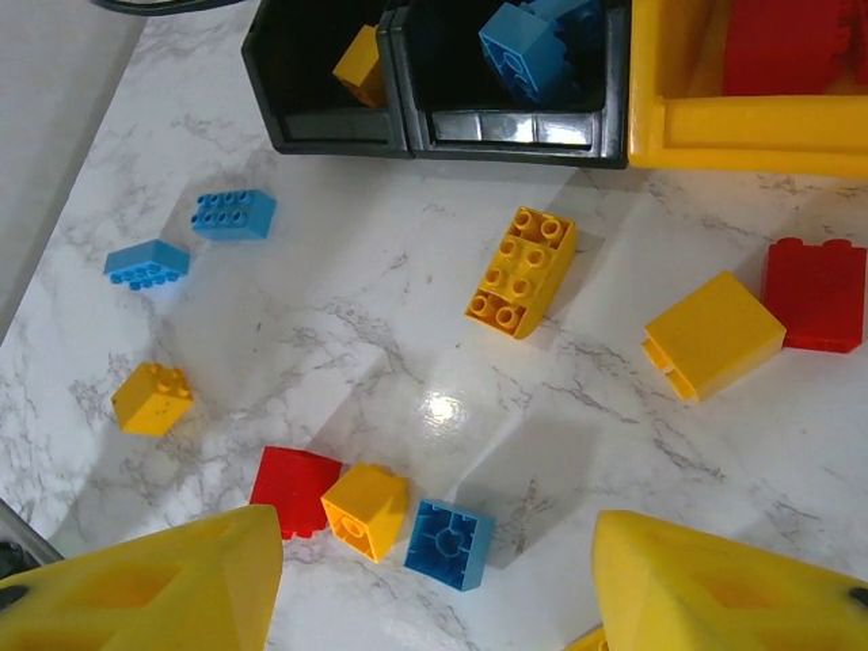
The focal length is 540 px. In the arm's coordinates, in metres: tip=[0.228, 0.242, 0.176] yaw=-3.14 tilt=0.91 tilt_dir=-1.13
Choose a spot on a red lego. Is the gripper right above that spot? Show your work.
Red lego: pixel (811, 284)
Where the gripper would land: (621, 535)
Gap right in the image ≈ 0.085 m
Gap up in the image ≈ 0.090 m
Image right, in the arm's axes = (cos(yaw), sin(yaw)) = (cos(-3.14), sin(-3.14)) = (-1.000, -0.002)
Image up, in the arm's axes = (-sin(yaw), cos(yaw)) = (0.002, -1.000)
Move = gap right × image right + gap up × image up = 0.085 × (-1.000, -0.002) + 0.090 × (0.002, -1.000) = (-0.085, -0.090) m
New position = tip + move = (0.228, 0.242) + (-0.085, -0.090) = (0.143, 0.152) m
Length of the move = √((-0.085)² + (-0.090)²) = 0.124 m
Lined up (within 0.02 m)? 0.124 ≥ 0.02, so no
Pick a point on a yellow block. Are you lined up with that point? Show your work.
Yellow block: pixel (510, 301)
Where the gripper would land: (621, 535)
Gap right in the image ≈ -0.035 m
Gap up in the image ≈ 0.106 m
Image right, in the arm's axes = (cos(yaw), sin(yaw)) = (cos(-3.14), sin(-3.14)) = (-1.000, -0.002)
Image up, in the arm's axes = (-sin(yaw), cos(yaw)) = (0.002, -1.000)
Move = gap right × image right + gap up × image up = -0.035 × (-1.000, -0.002) + 0.106 × (0.002, -1.000) = (0.035, -0.106) m
New position = tip + move = (0.228, 0.242) + (0.035, -0.106) = (0.263, 0.136) m
Length of the move = √(0.035² + (-0.106)²) = 0.112 m
Lined up (within 0.02 m)? 0.112 ≥ 0.02, so no
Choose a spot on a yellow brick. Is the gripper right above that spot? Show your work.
Yellow brick: pixel (155, 396)
Where the gripper would land: (621, 535)
Gap right in the image ≈ -0.286 m
Gap up in the image ≈ 0.085 m
Image right, in the arm's axes = (cos(yaw), sin(yaw)) = (cos(-3.14), sin(-3.14)) = (-1.000, -0.002)
Image up, in the arm's axes = (-sin(yaw), cos(yaw)) = (0.002, -1.000)
Move = gap right × image right + gap up × image up = -0.286 × (-1.000, -0.002) + 0.085 × (0.002, -1.000) = (0.286, -0.084) m
New position = tip + move = (0.228, 0.242) + (0.286, -0.084) = (0.514, 0.158) m
Length of the move = √(0.286² + (-0.084)²) = 0.298 m
Lined up (within 0.02 m)? 0.298 ≥ 0.02, so no
